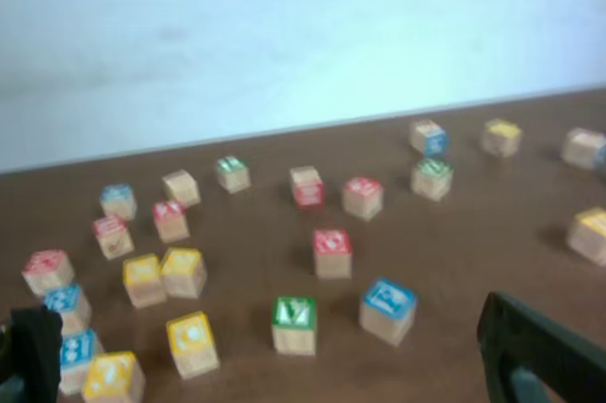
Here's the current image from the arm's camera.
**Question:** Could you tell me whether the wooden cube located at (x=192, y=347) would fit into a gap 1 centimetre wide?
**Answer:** No

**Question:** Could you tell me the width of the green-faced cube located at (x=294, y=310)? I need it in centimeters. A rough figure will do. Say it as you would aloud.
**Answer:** Three centimetres

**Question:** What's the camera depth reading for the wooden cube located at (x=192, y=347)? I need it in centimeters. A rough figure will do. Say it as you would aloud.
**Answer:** Twenty-nine centimetres

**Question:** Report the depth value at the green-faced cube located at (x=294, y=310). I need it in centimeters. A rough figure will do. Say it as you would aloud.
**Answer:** Thirty-one centimetres

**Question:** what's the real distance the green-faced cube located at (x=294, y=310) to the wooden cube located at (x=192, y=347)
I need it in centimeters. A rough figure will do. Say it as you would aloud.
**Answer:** Eight centimetres

